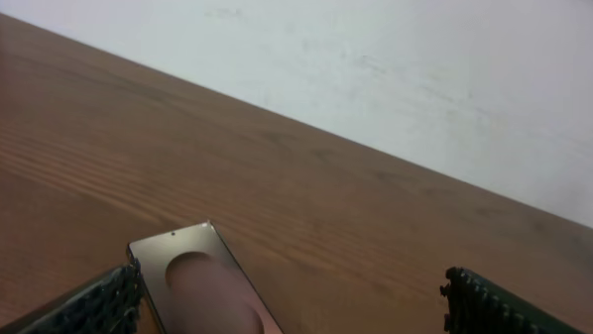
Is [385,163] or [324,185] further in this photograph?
[385,163]

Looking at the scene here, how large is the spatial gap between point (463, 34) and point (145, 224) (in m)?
0.543

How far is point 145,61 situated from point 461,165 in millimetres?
638

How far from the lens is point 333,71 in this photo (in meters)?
0.566

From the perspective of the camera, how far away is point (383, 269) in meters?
0.359

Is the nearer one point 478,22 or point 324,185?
point 324,185

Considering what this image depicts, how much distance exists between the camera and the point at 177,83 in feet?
1.882

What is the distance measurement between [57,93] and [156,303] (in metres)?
0.343

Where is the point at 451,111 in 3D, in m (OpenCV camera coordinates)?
(0.287, -0.102, 0.589)

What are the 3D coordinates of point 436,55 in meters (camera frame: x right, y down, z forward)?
(0.238, -0.188, 0.542)

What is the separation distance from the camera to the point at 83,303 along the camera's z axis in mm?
72

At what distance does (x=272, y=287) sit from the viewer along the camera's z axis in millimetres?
290

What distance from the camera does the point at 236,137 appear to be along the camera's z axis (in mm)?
489

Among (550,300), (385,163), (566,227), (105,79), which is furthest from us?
(566,227)

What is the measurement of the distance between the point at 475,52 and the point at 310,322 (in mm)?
509

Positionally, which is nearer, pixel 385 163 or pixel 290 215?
pixel 290 215

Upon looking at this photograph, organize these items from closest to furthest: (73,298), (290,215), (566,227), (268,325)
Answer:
(73,298)
(268,325)
(290,215)
(566,227)

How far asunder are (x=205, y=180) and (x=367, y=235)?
0.209 m

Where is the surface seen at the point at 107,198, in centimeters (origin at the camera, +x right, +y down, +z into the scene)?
(-18.1, 3.1, 31.0)

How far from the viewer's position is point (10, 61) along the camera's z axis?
1.467ft

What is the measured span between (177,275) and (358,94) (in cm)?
44.2

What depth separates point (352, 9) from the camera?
0.516 metres

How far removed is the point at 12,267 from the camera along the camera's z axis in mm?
230
